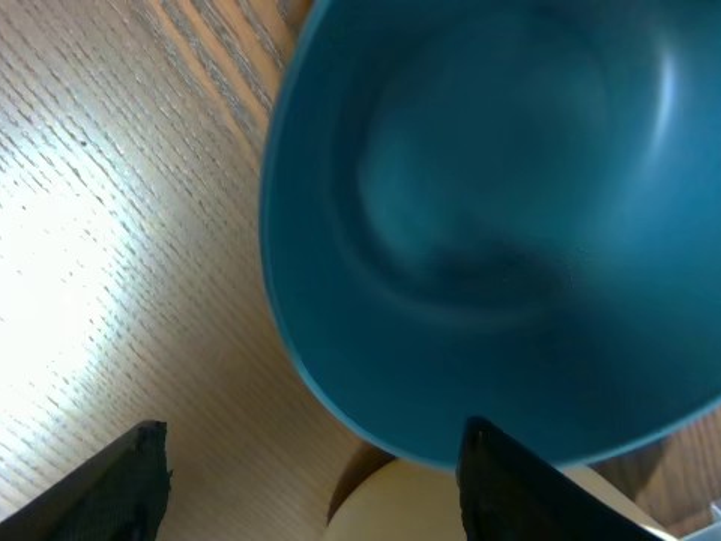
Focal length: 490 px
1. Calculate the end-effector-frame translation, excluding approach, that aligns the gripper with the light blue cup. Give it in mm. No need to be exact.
Right: 83 mm, up: 6 mm.
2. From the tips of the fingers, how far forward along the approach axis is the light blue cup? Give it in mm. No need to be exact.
About 104 mm.
